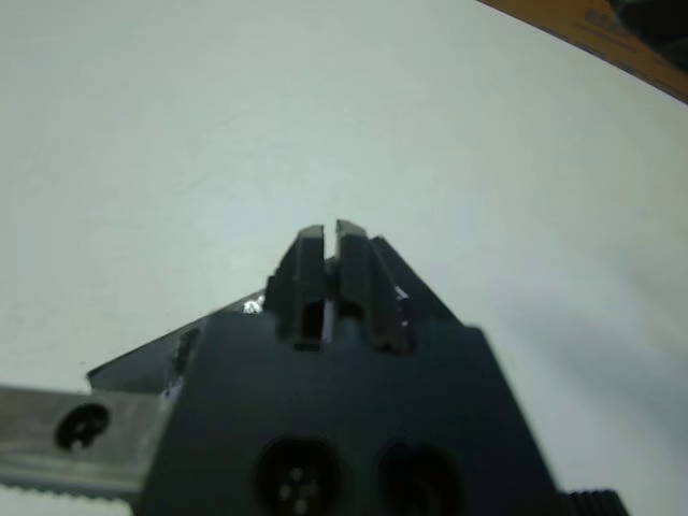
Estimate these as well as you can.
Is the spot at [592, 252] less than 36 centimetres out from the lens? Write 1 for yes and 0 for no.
1

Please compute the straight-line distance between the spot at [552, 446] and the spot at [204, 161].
About 19.9 centimetres, straight-line.

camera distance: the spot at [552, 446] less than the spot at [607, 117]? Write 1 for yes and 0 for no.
1

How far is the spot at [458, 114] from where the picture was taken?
I'd estimate 24.7 centimetres.

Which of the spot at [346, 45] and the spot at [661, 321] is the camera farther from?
The spot at [346, 45] is further away.

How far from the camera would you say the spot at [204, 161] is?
17.3 centimetres, roughly.

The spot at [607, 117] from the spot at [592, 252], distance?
Approximately 20.6 centimetres.

